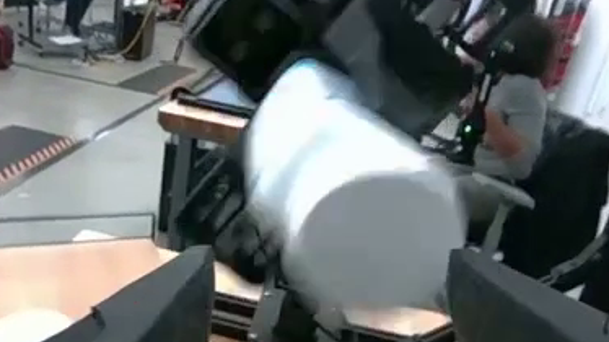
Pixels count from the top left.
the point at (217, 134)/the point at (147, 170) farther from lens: the point at (147, 170)
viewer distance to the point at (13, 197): 2.7 m
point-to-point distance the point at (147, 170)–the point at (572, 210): 2.5 m
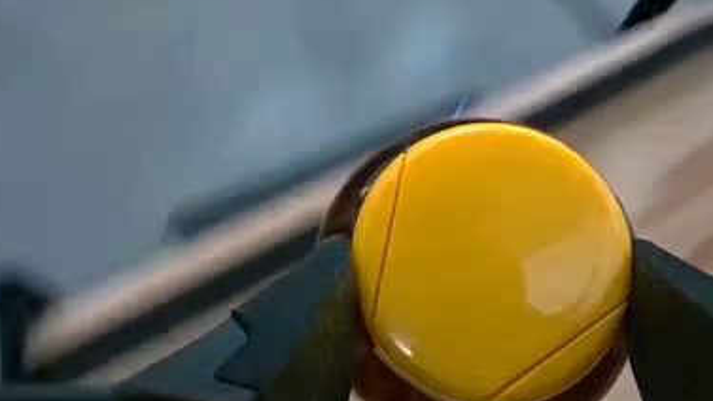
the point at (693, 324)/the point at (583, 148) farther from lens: the point at (583, 148)
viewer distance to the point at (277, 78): 1.5 m
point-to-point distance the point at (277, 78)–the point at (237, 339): 1.4 m
